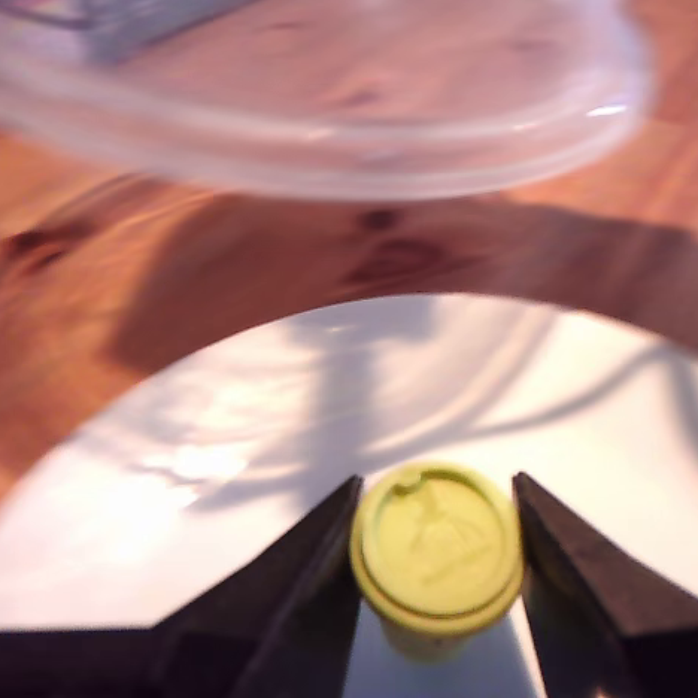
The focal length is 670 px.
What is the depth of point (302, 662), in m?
0.090
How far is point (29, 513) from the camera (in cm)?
15.2
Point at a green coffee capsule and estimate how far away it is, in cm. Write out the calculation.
Location: (439, 557)
Endpoints: (436, 463), (436, 639)
Apparent span = 639 − 463 = 176 px
Physical span ≈ 2.9 cm
Distance = focal length × physical span / apparent span = 670 × 2.9 / 176 = 11.0 cm
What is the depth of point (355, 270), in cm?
23.9
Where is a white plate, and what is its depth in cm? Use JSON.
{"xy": [642, 458], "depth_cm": 17.0}
